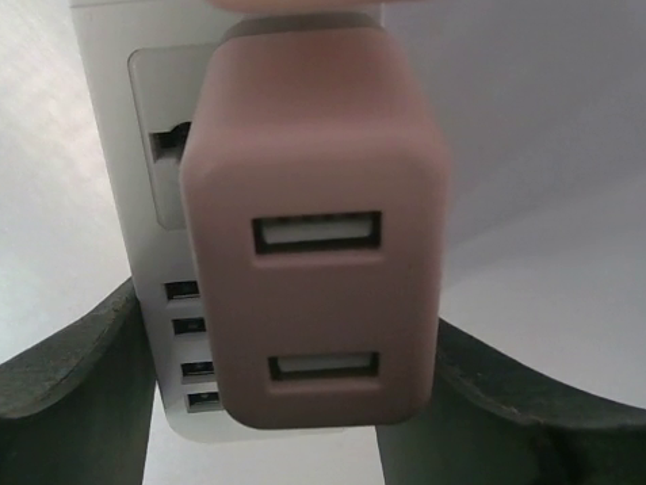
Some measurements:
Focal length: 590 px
Query: Give me the range from the camera to point [570, 46].
A: 5.0 inches
B: 9.9 inches
Result: A
Query: Give me the depth of point [581, 76].
A: 2.8 inches
B: 5.2 inches
C: 1.5 inches
Result: B
Query: Work out how far point [217, 266] is from the camera's viewpoint.
A: 1.6 inches
B: 2.9 inches
Result: B
Query: In the actual world, point [217, 266] is how far from point [243, 123]?
A: 2.3 inches
B: 1.3 inches
C: 0.7 inches
Result: C
Query: How far does the camera sit from point [270, 45]?
A: 5.6 inches
B: 3.2 inches
C: 10.0 inches
Result: B
Query: Estimate depth: point [42, 198].
A: 10.2 inches
B: 5.4 inches
Result: B
